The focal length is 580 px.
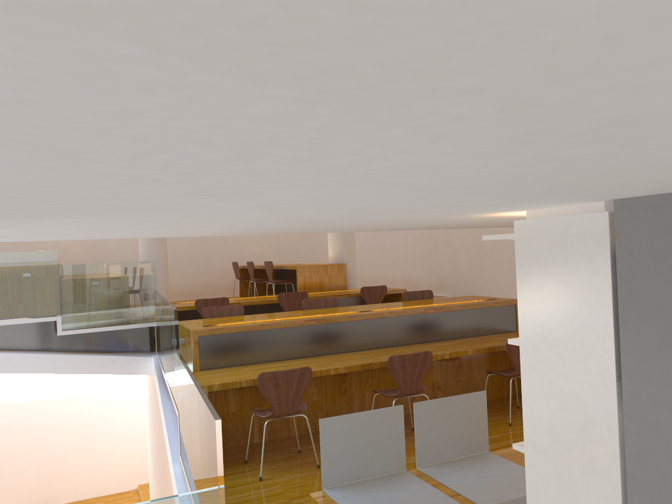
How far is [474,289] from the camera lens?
8.59m

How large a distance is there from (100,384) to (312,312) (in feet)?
22.3

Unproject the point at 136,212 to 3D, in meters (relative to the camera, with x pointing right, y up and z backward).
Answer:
(-0.41, 0.08, -1.19)

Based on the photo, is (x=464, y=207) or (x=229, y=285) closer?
(x=464, y=207)

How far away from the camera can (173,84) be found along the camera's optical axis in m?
0.34

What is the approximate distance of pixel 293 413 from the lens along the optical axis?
3921 mm

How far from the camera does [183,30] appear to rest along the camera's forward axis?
0.26 meters

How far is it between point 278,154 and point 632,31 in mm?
365

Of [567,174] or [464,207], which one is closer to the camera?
[567,174]

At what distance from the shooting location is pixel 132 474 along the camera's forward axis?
10.6m

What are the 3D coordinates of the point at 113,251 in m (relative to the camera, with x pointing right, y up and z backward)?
(-4.04, 0.02, -10.55)

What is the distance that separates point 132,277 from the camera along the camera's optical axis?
718 centimetres

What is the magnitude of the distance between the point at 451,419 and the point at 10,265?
5.58 m

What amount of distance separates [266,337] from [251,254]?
23.3 ft

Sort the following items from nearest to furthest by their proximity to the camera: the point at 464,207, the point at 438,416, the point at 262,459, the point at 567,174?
the point at 567,174, the point at 464,207, the point at 438,416, the point at 262,459

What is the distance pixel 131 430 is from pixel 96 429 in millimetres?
596

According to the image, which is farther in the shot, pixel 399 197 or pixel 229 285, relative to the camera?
pixel 229 285

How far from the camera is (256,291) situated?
10.5 meters

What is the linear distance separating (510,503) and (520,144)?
2362mm

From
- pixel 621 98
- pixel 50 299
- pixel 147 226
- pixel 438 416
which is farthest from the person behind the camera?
pixel 50 299

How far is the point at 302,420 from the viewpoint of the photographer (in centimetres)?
470

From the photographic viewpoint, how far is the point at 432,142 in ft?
1.84

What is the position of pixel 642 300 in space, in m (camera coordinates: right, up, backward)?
(0.73, -0.11, -1.38)
